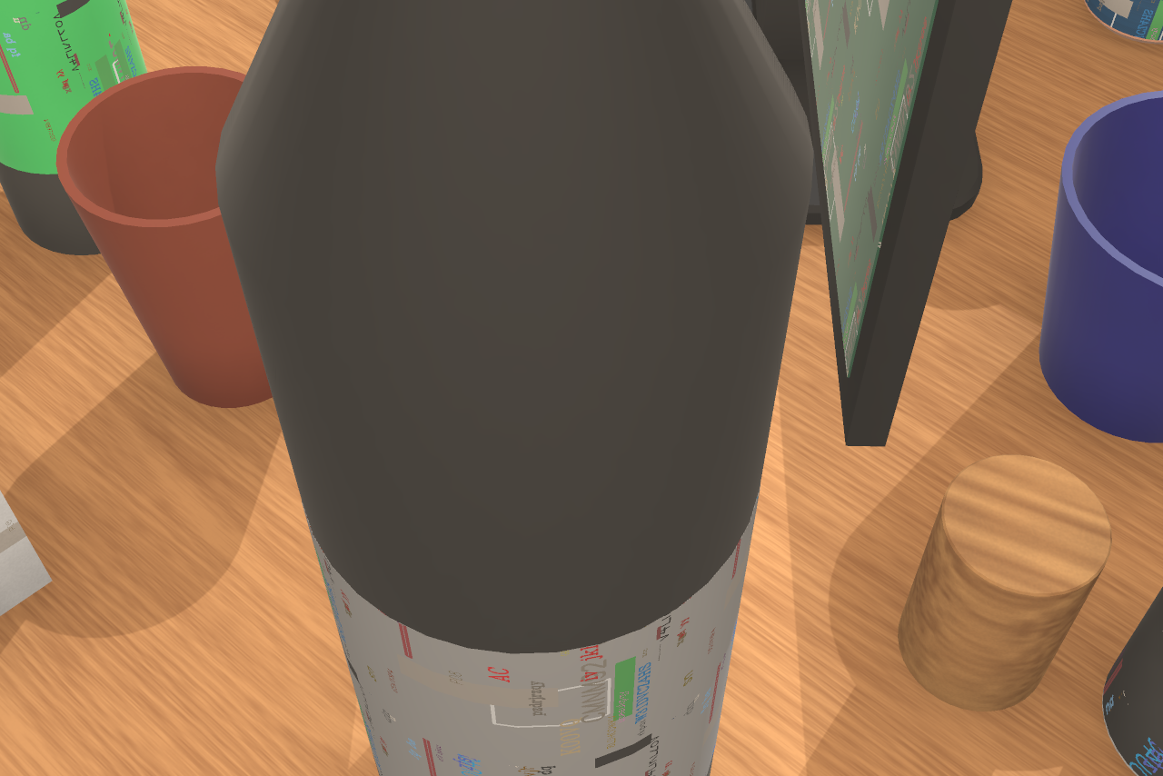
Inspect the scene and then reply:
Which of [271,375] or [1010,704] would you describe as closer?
[271,375]

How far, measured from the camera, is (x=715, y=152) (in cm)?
18.6

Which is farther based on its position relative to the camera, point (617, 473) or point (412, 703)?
point (412, 703)

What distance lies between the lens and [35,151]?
1.562 ft

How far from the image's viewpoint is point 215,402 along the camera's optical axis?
18.55 inches

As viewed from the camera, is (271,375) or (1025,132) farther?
(1025,132)

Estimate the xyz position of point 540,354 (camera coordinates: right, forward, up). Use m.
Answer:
(-0.005, 0.185, 0.004)

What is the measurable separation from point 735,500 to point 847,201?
0.08 meters

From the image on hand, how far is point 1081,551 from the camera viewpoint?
1.190 ft

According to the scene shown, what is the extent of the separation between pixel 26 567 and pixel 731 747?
8.30 inches

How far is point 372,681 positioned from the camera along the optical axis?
287 mm

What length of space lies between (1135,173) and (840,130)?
0.20 m

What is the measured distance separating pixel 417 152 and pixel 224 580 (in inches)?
11.28

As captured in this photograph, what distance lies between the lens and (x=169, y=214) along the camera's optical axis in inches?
18.24

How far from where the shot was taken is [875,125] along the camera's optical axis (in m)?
0.26

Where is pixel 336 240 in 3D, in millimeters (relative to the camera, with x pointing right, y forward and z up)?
(-32, 185, 19)

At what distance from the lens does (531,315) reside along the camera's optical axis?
0.600 feet
